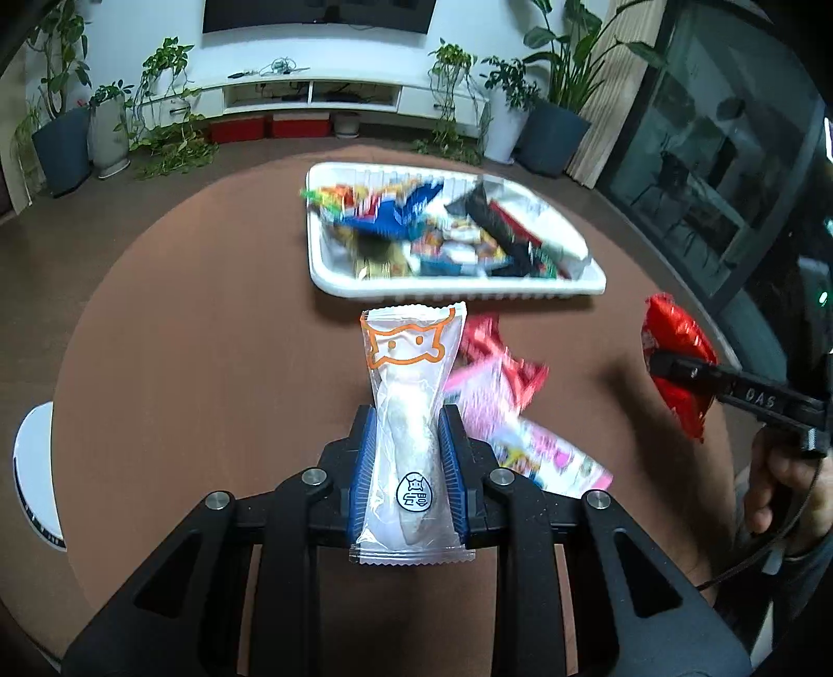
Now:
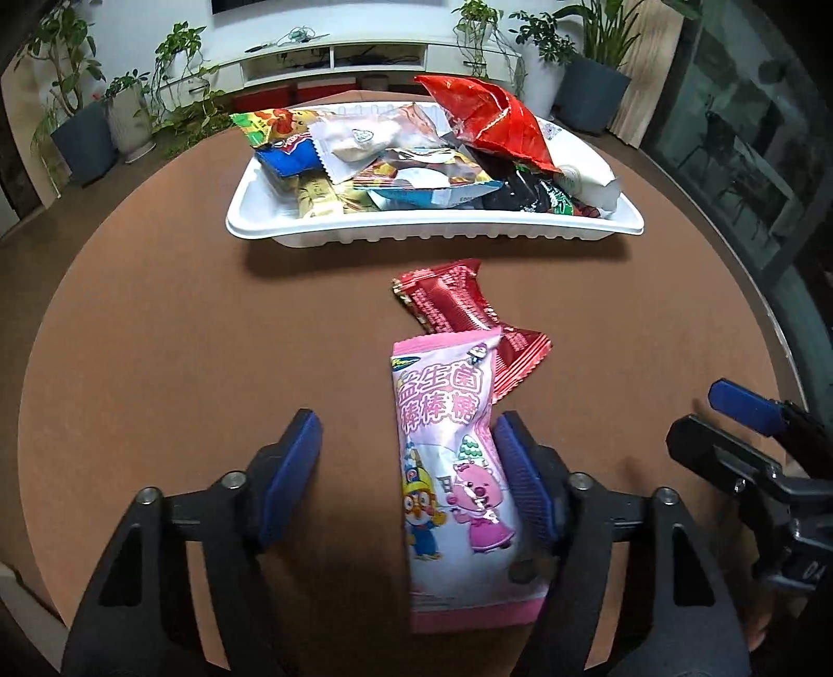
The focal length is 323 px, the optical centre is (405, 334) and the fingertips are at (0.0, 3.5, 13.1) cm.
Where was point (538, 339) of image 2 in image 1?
[541, 369]
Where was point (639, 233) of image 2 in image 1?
[602, 293]
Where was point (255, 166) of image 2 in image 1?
[318, 225]
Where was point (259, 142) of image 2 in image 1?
[336, 215]
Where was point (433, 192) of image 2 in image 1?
[464, 263]
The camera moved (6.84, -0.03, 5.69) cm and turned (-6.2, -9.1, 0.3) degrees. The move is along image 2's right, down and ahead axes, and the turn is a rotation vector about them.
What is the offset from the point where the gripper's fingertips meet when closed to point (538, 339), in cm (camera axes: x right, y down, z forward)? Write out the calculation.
Same point in image 1: (541, 369)
Lens distortion: too large to triangulate
Depth by eye ~ 13.5 cm
Right of the camera ~ 5.9 cm
Down from the camera ~ 0.2 cm
Offset = (right, down, depth) - fingertips = (5.9, 0.2, 13.5) - (0.0, 3.5, 13.1) = (5.9, -3.3, 0.4) cm
Between the fingers? no
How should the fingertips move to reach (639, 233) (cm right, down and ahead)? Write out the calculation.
Same point in image 1: (602, 293)
Lens distortion: too large to triangulate
Depth by eye ~ 17.6 cm
Right of the camera ~ 16.6 cm
Down from the camera ~ -7.1 cm
Offset = (right, down, depth) - fingertips = (16.6, -7.1, 17.6) - (0.0, 3.5, 13.1) = (16.6, -10.6, 4.5) cm
Between the fingers? no
